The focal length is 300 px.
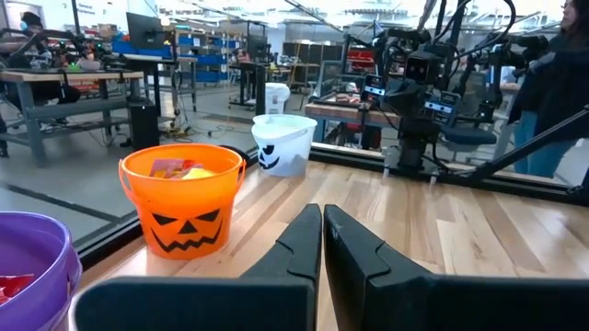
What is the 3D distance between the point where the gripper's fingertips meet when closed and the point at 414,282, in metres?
0.068

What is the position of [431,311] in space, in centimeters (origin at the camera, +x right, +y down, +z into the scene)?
(1.8, 1.9, 3.9)

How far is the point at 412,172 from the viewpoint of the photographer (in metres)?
0.702

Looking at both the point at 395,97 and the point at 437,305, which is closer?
the point at 437,305

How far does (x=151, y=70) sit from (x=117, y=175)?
182.3 centimetres

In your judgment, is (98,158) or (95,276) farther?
(98,158)

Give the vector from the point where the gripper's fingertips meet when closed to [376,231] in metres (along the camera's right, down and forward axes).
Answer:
(0.118, 0.081, 0.364)

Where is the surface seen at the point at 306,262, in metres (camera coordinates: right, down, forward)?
(0.002, 0.020, 0.064)

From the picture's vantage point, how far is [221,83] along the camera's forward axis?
18.679 ft

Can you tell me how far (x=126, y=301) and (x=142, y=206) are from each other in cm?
34.6

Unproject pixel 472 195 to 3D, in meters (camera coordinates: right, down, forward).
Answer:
(0.380, 0.059, 0.639)

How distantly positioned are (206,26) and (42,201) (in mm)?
3883

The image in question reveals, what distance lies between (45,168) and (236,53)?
3.436 meters

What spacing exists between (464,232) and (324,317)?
312 millimetres

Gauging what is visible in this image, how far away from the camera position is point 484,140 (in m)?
2.808

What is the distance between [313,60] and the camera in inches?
196.08

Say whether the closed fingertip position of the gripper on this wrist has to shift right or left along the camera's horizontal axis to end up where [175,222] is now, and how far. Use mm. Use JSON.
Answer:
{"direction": "left", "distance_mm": 152}

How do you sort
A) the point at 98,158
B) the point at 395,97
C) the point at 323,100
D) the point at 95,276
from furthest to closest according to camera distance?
the point at 98,158, the point at 323,100, the point at 395,97, the point at 95,276

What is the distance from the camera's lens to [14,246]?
238mm

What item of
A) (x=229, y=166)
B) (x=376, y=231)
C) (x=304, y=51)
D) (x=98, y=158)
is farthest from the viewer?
(x=304, y=51)

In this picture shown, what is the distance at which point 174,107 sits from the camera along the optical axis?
15.526 feet

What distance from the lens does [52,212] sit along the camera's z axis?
206.1 centimetres

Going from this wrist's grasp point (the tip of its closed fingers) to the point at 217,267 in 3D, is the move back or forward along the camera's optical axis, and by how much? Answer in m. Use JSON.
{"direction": "forward", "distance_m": 0.258}

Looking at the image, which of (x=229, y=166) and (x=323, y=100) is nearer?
(x=229, y=166)

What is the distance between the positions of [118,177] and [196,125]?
80.30 inches

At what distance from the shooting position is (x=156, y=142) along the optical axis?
128.75 inches

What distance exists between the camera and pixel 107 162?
9.985 ft
